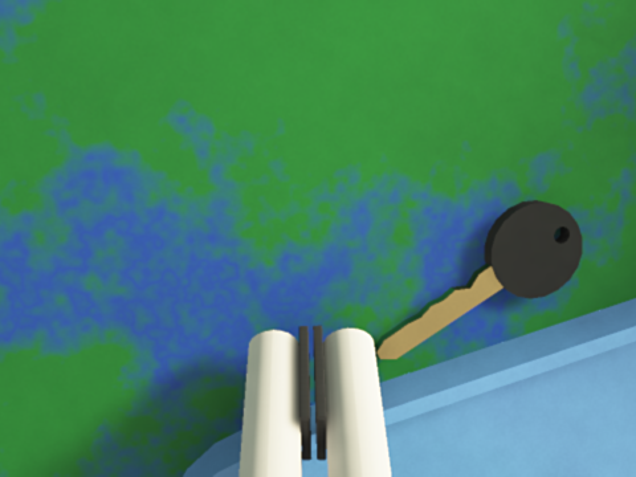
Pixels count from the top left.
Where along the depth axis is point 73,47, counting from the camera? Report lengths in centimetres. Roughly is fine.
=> 12 centimetres.
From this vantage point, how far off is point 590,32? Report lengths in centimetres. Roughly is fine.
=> 14 centimetres.
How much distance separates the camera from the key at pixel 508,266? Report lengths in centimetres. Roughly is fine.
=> 14 centimetres.
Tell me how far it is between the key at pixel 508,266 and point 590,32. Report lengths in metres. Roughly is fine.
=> 0.06 metres.
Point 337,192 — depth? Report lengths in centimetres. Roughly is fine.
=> 13 centimetres.
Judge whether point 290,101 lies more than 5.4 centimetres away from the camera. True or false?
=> True.
